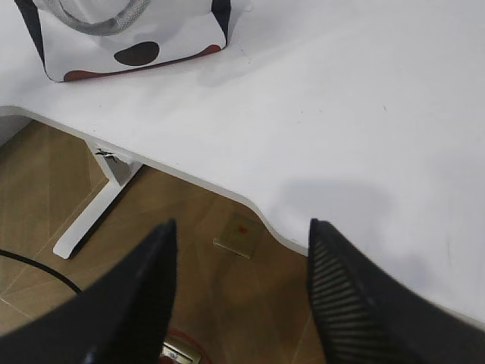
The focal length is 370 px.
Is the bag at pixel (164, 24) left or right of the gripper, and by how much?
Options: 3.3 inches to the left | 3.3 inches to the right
3.3 inches to the left
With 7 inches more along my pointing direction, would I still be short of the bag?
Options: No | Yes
Yes
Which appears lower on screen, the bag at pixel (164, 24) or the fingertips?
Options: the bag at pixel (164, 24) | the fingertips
the fingertips
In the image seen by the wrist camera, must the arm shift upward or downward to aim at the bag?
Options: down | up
up
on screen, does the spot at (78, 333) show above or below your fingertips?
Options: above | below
below
